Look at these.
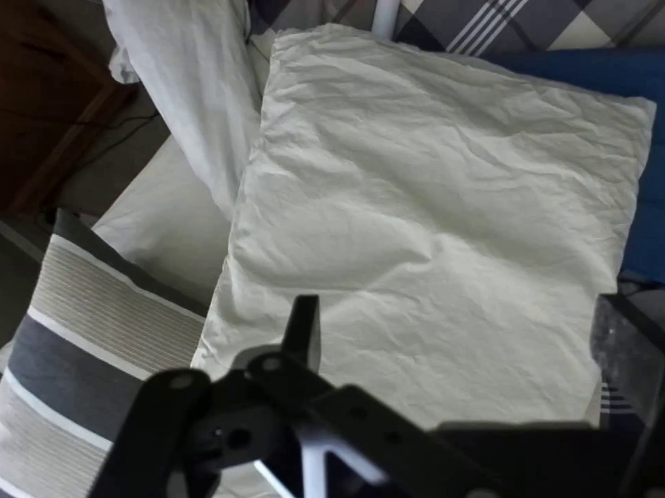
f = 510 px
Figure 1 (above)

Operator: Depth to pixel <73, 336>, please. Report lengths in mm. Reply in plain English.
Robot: Pixel <73, 336> sits 594 millimeters from the camera.
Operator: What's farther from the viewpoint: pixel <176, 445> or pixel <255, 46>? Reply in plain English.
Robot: Between pixel <176, 445> and pixel <255, 46>, the object deeper in the scene is pixel <255, 46>.
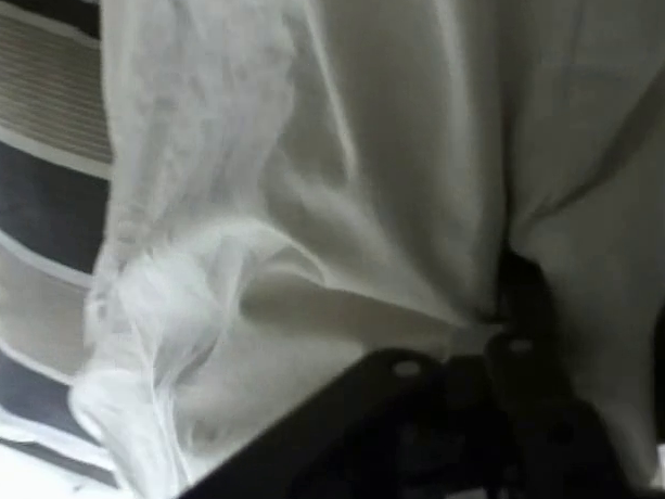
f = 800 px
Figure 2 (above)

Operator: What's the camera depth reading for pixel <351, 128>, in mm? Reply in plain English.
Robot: From where the picture was taken, pixel <351, 128> is about 149 millimeters away.
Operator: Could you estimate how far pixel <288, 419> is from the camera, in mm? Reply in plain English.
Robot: From where the picture was taken, pixel <288, 419> is about 111 millimeters away.
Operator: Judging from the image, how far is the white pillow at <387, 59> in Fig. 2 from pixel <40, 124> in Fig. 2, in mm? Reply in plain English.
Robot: From the white pillow at <387, 59> in Fig. 2 to pixel <40, 124> in Fig. 2 it is 498 millimeters.
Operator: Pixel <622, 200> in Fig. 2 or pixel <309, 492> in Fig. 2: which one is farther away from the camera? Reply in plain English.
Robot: Between pixel <622, 200> in Fig. 2 and pixel <309, 492> in Fig. 2, the more distant from the lens is pixel <622, 200> in Fig. 2.
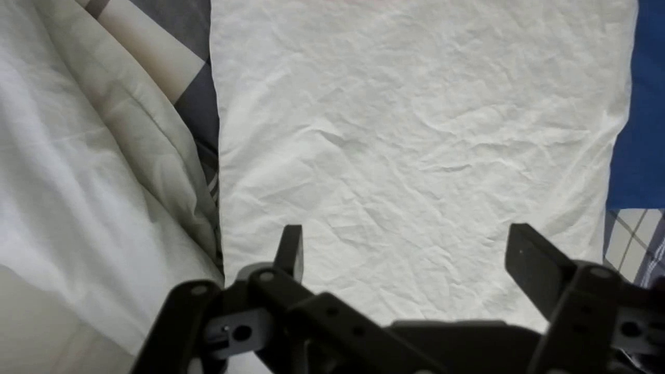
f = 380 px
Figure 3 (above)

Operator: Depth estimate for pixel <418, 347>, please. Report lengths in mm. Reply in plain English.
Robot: From the lens, pixel <418, 347> is about 84 millimeters away.
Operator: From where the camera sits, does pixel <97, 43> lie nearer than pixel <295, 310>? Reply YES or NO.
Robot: NO
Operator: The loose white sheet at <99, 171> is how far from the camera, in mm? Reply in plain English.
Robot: Measured from the camera, the loose white sheet at <99, 171> is 238 millimeters away.
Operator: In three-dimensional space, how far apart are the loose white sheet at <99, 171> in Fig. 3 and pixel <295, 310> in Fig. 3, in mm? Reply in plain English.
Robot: Pixel <295, 310> in Fig. 3 lies at a distance from the loose white sheet at <99, 171> in Fig. 3 of about 205 millimeters.
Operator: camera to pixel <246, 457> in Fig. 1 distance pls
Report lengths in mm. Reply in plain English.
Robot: The distance between the lens and pixel <246, 457> in Fig. 1 is 116 millimeters.
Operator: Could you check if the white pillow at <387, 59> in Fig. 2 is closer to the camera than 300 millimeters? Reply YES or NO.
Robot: YES
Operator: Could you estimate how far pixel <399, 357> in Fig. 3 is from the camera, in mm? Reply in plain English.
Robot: The z-distance from the camera to pixel <399, 357> in Fig. 3 is 74 millimeters.
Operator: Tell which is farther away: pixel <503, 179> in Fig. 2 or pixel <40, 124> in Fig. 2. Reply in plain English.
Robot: For pixel <503, 179> in Fig. 2 versus pixel <40, 124> in Fig. 2, the deeper object is pixel <40, 124> in Fig. 2.
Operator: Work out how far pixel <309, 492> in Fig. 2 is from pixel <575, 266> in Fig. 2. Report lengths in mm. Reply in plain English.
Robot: The real-world distance between pixel <309, 492> in Fig. 2 and pixel <575, 266> in Fig. 2 is approximately 68 millimeters.
